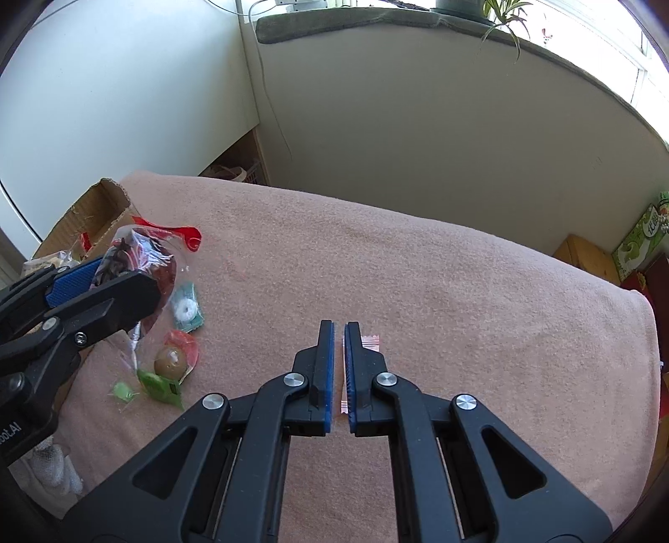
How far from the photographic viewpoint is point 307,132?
601mm

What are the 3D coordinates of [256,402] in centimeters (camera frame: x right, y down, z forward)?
(-2.3, 4.1, 6.6)

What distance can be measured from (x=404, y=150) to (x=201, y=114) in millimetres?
478

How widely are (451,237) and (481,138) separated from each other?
0.424 metres

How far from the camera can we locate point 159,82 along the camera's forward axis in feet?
1.013

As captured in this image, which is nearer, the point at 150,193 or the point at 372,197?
the point at 150,193

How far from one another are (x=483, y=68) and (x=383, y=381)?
559mm

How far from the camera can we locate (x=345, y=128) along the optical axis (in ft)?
1.828

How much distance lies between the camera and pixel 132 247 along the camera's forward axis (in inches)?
3.16

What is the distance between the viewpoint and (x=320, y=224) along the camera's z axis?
0.696 ft

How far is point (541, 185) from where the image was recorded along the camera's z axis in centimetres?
45.6

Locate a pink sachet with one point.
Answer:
[369,343]

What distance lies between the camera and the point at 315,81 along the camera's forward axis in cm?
48.3

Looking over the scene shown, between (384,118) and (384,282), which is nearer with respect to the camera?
(384,282)

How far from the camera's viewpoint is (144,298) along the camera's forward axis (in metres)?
0.077

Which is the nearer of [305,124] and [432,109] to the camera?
[432,109]

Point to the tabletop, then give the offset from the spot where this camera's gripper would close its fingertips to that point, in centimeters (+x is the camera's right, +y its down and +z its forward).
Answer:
(418,272), offset (5.9, -3.0, 5.1)

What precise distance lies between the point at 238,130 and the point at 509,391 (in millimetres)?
736

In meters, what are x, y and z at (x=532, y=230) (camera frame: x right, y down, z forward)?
(0.551, -0.093, 0.562)
